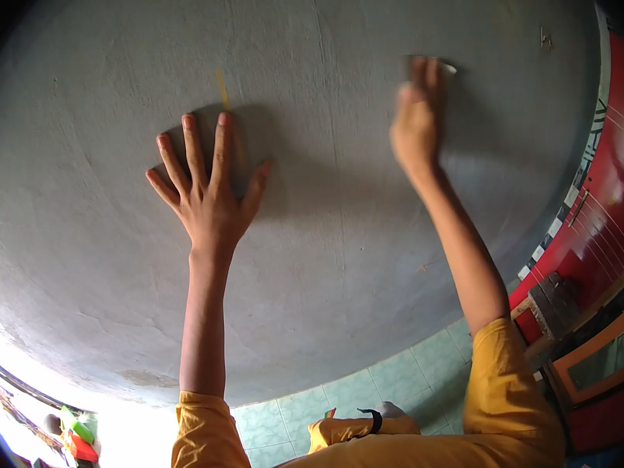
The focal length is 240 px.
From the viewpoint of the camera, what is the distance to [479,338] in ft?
0.787

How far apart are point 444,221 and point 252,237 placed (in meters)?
0.278

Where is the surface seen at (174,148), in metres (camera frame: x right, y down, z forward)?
(-0.154, -0.097, 0.225)

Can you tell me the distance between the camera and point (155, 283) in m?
0.346

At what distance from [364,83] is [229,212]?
22.8 cm

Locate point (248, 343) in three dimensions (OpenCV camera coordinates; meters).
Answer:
(-0.175, 0.295, 0.590)

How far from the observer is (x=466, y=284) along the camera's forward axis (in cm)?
28.2

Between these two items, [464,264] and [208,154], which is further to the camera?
[464,264]

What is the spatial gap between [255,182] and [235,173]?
2.8cm

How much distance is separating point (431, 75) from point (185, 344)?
19.64 inches

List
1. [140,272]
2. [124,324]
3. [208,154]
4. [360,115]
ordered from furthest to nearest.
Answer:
[124,324] > [140,272] > [360,115] > [208,154]

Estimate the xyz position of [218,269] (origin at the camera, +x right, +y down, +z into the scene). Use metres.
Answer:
(-0.116, 0.043, 0.278)

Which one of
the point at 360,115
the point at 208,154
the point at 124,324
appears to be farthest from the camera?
the point at 124,324

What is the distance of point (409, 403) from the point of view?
1038 mm

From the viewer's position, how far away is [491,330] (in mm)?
230

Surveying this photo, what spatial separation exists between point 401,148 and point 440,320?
47.77 inches

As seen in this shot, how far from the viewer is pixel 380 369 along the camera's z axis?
4.044 feet

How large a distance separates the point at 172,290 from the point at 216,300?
16.0cm

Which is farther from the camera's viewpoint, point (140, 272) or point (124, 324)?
point (124, 324)

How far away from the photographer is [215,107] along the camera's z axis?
217 mm

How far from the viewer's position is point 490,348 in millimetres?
207

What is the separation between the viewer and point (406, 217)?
0.440 m

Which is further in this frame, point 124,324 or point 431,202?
point 124,324
